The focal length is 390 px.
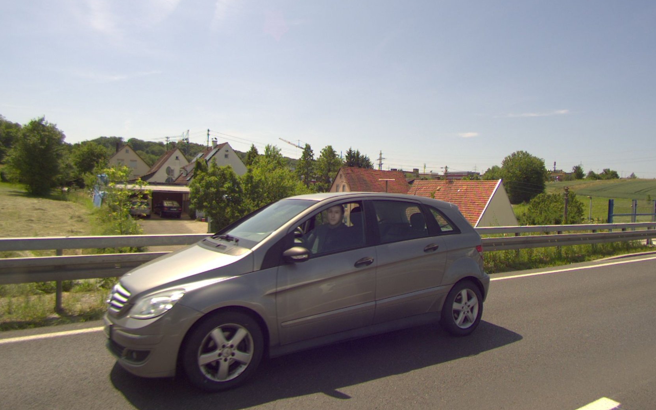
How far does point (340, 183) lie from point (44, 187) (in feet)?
138

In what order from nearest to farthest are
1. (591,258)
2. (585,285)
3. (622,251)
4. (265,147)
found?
(585,285)
(591,258)
(622,251)
(265,147)

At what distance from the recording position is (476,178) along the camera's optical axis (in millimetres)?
50525

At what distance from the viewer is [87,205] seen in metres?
35.1

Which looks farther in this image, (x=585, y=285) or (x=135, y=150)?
(x=135, y=150)

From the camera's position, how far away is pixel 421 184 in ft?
189

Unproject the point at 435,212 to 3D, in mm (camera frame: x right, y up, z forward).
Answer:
(1374, -94, 4916)

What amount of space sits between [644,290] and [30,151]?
50988 mm

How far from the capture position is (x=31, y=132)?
1667 inches

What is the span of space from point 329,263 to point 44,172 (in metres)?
48.8

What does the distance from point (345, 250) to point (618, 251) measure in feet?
37.6

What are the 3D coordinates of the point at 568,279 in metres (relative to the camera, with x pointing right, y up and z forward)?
(4.79, -1.43, 7.64)

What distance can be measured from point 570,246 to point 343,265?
10.7 metres

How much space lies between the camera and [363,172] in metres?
70.8

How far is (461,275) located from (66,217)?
27.5 m

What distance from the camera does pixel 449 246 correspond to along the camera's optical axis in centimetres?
434

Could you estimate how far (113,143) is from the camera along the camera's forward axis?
77.4m

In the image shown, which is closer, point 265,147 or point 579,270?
point 579,270

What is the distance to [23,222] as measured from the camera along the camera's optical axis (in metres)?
21.5

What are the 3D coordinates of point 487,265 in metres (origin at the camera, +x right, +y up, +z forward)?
(1.95, -0.71, 4.70)

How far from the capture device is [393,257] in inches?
156

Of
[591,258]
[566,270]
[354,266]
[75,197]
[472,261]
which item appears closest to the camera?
[354,266]

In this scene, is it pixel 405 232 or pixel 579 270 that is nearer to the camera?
pixel 405 232
